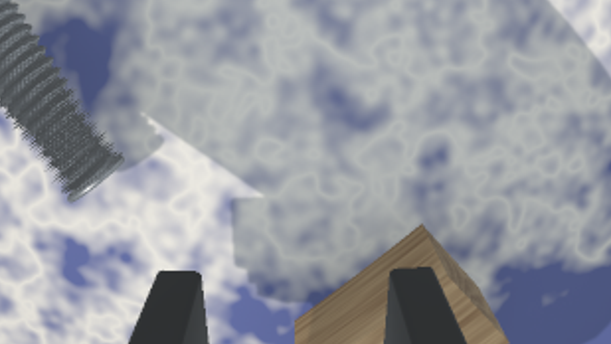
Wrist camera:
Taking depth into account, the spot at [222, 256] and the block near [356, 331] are 2.0 in apart.
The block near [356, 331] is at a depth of 5.9 in.
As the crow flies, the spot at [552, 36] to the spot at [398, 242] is 3.2 in.
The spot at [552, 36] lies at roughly 5.9 in from the camera.
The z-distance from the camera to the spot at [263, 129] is 6.2 in.
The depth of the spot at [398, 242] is 6.8 in.
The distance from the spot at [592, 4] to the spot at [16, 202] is 7.7 in.
